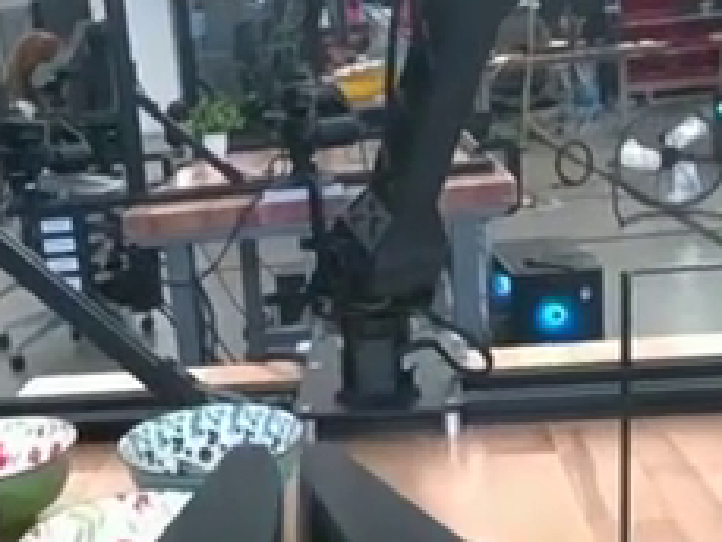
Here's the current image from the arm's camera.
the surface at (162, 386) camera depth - 0.833 m
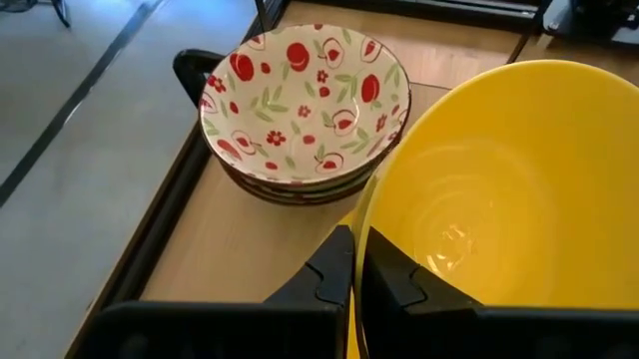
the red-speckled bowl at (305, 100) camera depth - 0.234 m
